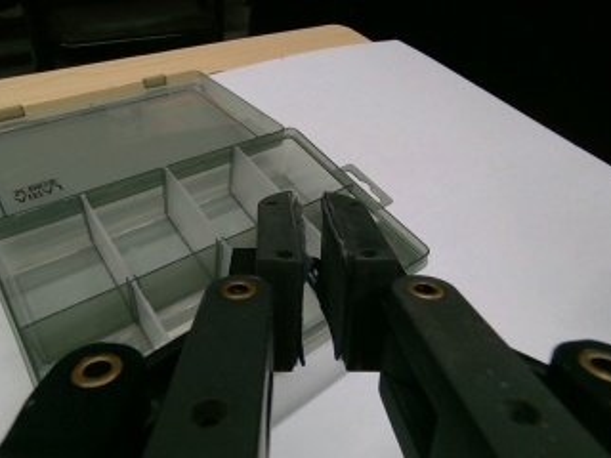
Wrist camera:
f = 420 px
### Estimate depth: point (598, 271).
318mm

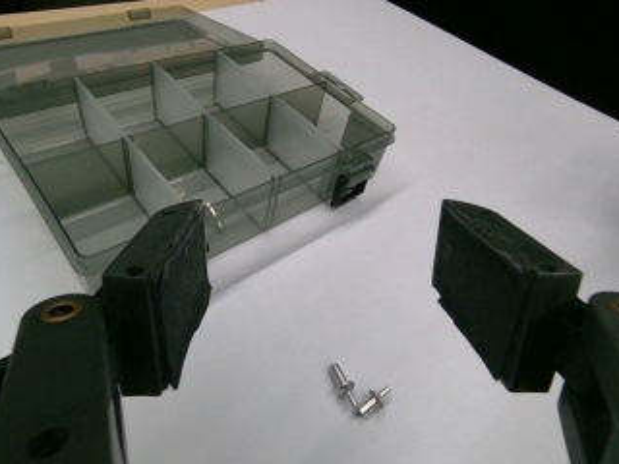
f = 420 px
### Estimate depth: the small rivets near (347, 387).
182mm

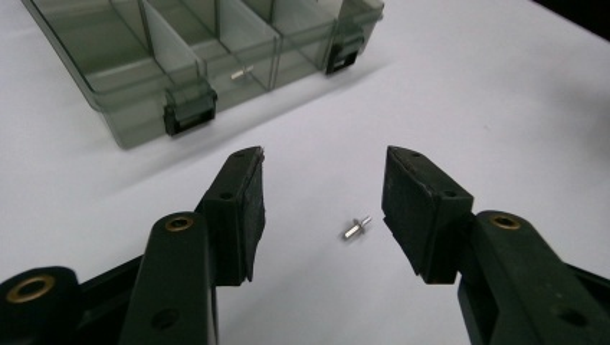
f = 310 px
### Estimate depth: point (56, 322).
55mm

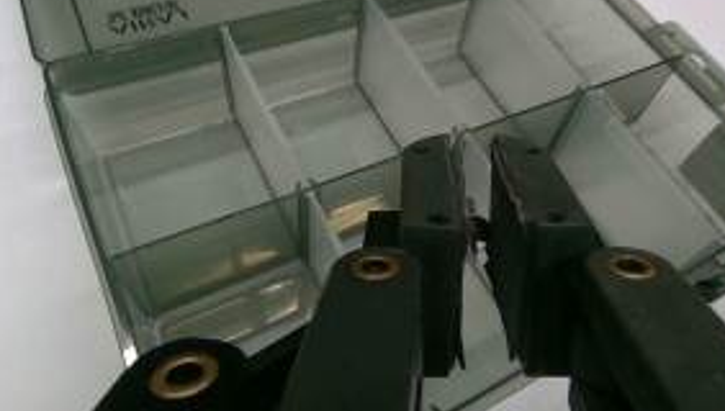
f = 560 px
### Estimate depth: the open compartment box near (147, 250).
134mm

